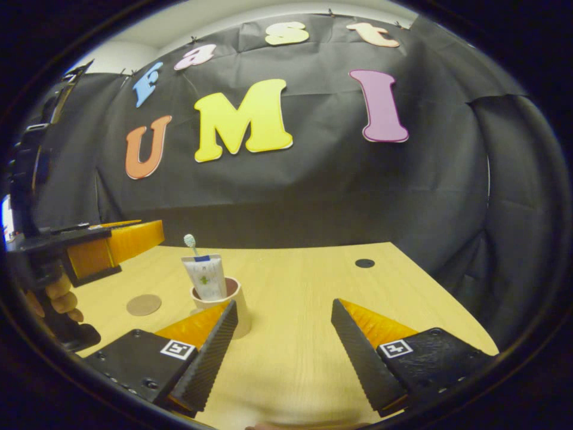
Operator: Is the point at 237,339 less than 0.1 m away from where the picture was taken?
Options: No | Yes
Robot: No
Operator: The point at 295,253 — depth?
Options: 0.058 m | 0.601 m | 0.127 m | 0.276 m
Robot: 0.601 m
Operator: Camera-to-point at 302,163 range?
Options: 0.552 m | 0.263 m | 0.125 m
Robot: 0.552 m
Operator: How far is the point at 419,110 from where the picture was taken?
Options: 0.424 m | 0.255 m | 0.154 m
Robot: 0.424 m
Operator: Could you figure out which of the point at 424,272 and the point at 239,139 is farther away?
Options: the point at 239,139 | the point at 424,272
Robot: the point at 239,139
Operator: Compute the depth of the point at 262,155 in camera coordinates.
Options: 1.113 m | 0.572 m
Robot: 0.572 m
